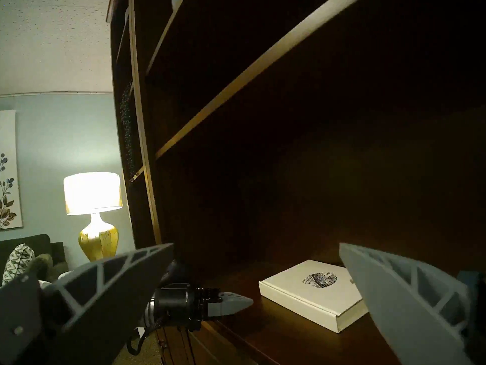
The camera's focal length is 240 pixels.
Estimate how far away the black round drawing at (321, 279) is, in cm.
51.5
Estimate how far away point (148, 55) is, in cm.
72.8
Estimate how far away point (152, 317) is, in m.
0.370
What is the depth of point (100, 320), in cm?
6.2
